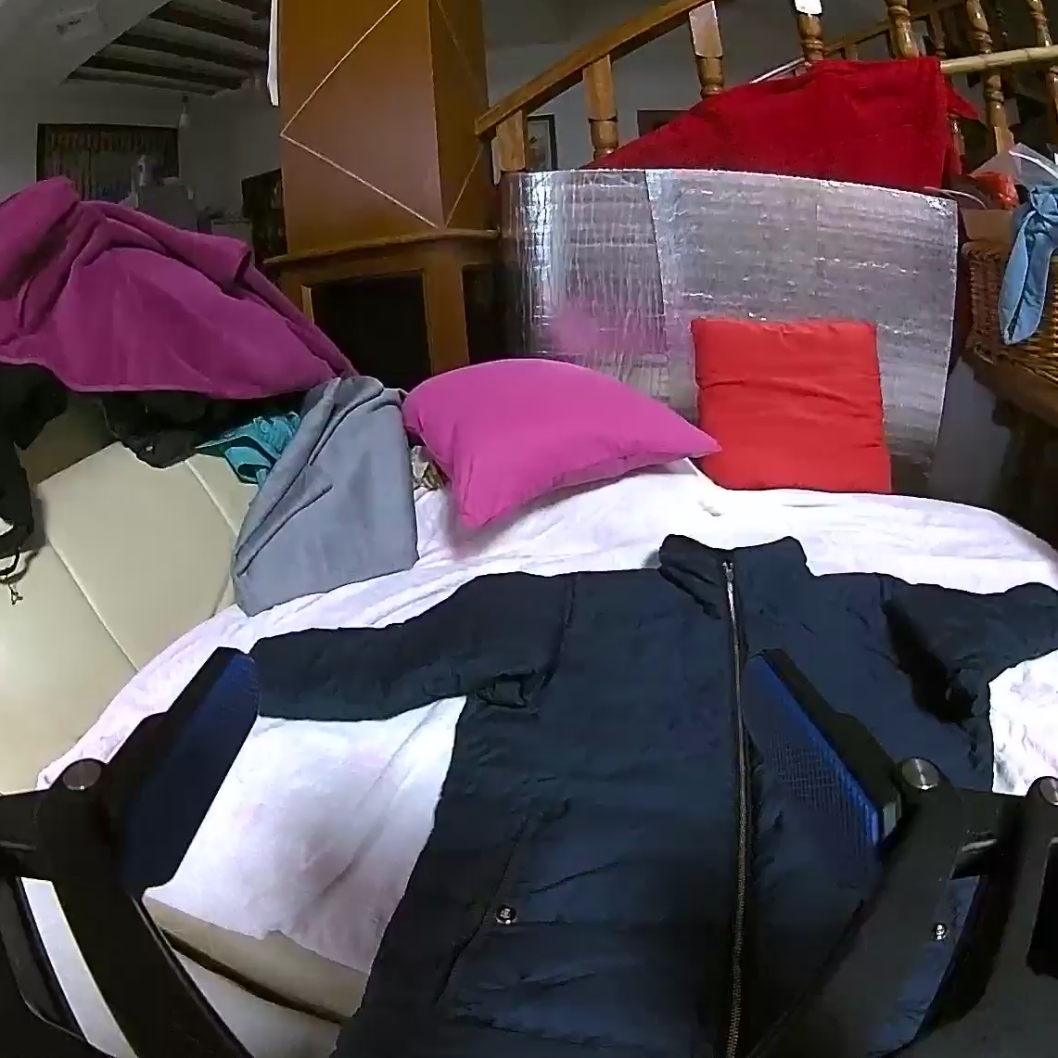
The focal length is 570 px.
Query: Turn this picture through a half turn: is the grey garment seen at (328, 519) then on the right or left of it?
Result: Right.
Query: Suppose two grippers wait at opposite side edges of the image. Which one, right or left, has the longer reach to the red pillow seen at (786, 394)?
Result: Left.
